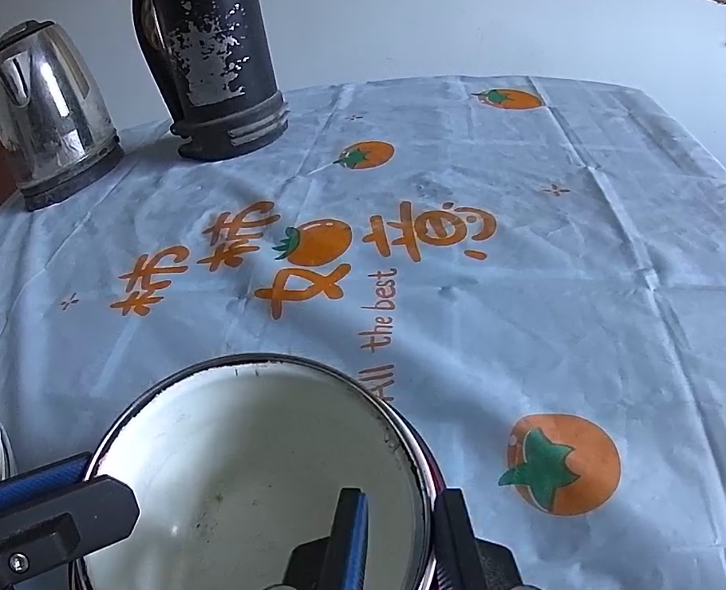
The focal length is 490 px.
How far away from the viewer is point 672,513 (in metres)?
0.162

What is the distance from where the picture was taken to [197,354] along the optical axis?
277mm

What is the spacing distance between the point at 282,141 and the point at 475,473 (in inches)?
16.81

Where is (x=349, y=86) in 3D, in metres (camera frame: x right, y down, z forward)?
(-0.023, -0.297, 0.652)

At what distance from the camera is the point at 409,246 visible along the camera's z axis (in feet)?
1.070

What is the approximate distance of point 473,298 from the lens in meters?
0.280

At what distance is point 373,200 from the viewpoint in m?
0.382

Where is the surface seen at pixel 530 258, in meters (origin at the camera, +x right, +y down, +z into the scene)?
(0.107, -0.025, 0.303)

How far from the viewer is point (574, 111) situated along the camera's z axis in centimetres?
51.1

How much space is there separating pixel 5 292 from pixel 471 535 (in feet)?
1.598

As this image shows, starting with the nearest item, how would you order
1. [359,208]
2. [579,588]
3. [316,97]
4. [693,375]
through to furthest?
[579,588] < [693,375] < [359,208] < [316,97]

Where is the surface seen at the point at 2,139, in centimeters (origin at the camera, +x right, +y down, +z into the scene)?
(-48.5, -23.3, 51.0)

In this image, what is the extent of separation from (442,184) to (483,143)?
0.310ft

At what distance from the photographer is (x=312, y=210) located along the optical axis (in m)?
0.381

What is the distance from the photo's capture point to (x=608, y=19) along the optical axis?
135.1cm

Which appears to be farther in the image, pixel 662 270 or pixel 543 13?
pixel 543 13

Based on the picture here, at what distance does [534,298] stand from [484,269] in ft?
0.128

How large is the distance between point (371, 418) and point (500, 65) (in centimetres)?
172.0

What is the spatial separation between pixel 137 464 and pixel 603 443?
192mm

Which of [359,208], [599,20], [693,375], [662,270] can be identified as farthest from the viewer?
[599,20]

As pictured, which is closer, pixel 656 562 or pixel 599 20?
pixel 656 562

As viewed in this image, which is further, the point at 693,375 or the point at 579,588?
the point at 693,375

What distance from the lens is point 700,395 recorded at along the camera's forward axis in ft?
0.675
